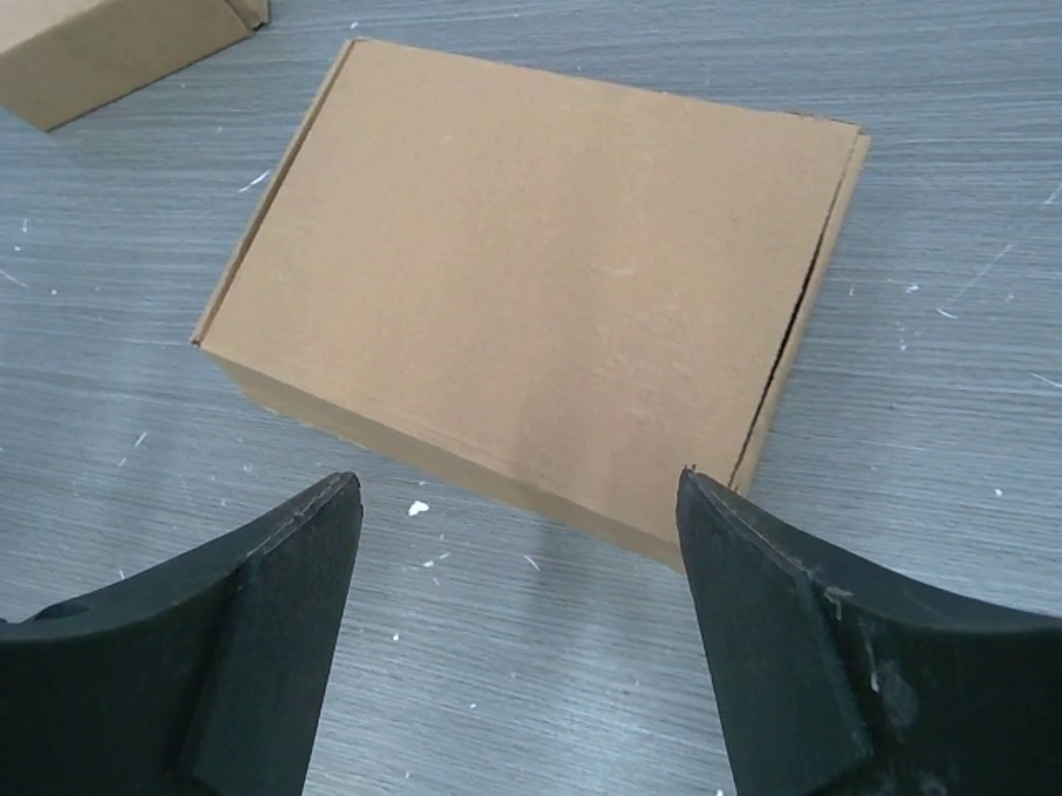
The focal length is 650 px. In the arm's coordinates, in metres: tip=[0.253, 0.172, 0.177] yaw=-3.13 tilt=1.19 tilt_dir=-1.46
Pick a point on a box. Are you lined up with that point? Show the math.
Box: pixel (533, 282)
Spot straight below the gripper: (605, 544)
Offset right in the picture ≈ -0.018 m
Offset up in the picture ≈ 0.104 m
Picture right, in the arm's axes = (cos(yaw), sin(yaw)) = (cos(-3.13), sin(-3.13)) = (-1.000, -0.012)
Picture up, in the arm's axes = (-sin(yaw), cos(yaw)) = (0.012, -1.000)
Move = offset right × picture right + offset up × picture up = -0.018 × (-1.000, -0.012) + 0.104 × (0.012, -1.000) = (0.019, -0.104) m
New position = tip + move = (0.253, 0.172) + (0.019, -0.104) = (0.272, 0.068) m
Length of the move = √(0.019² + (-0.104)²) = 0.106 m
Lined up (within 0.02 m)? 0.106 ≥ 0.02, so no
